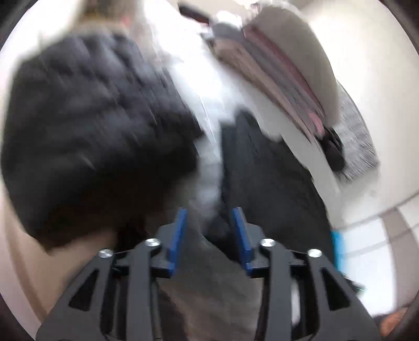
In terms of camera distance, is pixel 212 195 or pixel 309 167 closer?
pixel 212 195

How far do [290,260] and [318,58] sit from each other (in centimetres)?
91.5

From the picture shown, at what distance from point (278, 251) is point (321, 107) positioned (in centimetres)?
107.6

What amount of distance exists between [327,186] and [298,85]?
2.330 ft

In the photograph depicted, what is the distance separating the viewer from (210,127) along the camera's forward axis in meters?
0.317

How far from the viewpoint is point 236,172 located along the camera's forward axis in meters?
0.297

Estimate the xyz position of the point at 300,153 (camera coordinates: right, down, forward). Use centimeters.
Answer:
(44.7, -8.8, 69.4)

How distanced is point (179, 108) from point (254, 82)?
65.2cm

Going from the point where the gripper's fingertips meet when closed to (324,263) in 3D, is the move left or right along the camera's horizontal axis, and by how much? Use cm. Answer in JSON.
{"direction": "right", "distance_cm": 5.4}

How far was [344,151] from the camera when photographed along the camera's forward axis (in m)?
1.513

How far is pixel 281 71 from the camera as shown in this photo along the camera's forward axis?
65.3 centimetres

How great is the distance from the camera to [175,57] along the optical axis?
0.372 m

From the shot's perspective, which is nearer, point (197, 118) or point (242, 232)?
point (242, 232)

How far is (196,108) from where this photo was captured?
0.320m

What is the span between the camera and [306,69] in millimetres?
596

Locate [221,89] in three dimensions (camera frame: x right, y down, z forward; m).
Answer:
(0.040, -0.241, 0.431)

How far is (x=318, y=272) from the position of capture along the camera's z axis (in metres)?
0.048

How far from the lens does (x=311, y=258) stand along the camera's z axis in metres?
0.058

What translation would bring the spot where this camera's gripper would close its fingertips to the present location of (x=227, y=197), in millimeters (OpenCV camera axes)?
(31, 8, 139)

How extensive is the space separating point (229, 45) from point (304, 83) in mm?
452

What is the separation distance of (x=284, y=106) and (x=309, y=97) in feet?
0.596

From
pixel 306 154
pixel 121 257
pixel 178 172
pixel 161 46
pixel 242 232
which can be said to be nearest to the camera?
pixel 121 257

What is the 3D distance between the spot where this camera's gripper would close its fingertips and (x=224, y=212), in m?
0.137

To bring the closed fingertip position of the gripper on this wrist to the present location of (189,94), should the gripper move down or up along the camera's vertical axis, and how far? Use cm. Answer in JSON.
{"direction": "up", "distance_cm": 20.6}

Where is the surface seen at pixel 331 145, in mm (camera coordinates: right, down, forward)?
(1199, -258, 1217)

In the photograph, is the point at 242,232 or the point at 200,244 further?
the point at 200,244

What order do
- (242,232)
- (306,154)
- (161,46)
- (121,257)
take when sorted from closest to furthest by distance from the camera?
(121,257) < (242,232) < (161,46) < (306,154)
